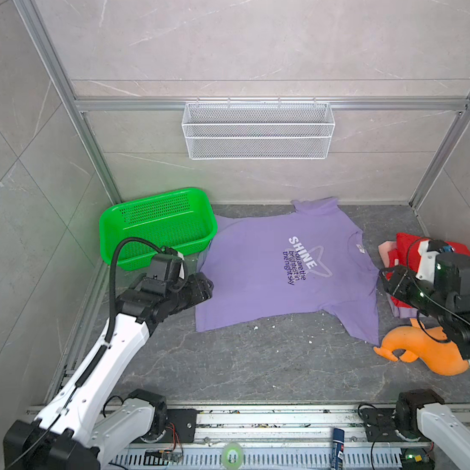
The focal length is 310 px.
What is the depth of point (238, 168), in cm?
114.0
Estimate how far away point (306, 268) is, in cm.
104.2
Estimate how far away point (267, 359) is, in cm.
85.7
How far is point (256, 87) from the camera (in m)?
0.908
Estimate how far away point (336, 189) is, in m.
1.205
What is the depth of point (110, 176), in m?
1.146
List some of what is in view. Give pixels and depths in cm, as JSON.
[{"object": "white wire mesh shelf", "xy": [205, 134], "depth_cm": 89.7}]
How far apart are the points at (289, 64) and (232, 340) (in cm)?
79.2
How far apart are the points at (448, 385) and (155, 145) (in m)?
1.125
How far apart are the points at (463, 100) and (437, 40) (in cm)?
22.3
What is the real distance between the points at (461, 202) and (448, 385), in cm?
55.9
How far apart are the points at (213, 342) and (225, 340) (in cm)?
3.5
